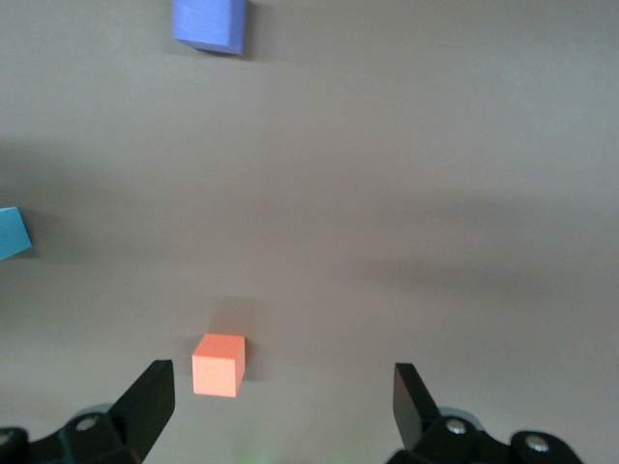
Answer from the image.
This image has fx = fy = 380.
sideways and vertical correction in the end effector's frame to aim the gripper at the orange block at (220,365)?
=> It's 11.3 cm left and 16.2 cm down in the gripper's frame.
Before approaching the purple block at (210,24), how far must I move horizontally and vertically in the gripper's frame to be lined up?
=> The sideways and vertical offset from the gripper's axis to the purple block at (210,24) is 9.2 cm left and 24.9 cm up.
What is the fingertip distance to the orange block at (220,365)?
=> Looks like 38.8 cm.
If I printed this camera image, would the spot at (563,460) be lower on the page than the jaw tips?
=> Yes.
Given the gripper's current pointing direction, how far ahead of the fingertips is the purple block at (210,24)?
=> The purple block at (210,24): 25.3 cm.
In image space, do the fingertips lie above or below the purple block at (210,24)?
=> In the picture, the fingertips are below the purple block at (210,24).
